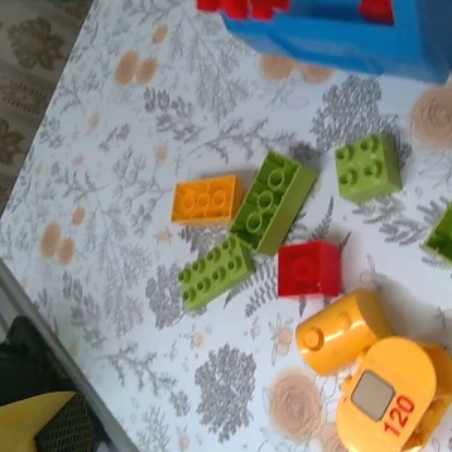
Q: Suppose the image is mirrored so that its left and right trade places. Is the orange cylinder at pixel (342, 328) then on the right or left side?
1. left
2. right
A: 1
Q: To blur out the small red brick at pixel (308, 268) for privacy, which half of the image should I blur, left or right?
1. right
2. left
A: 1
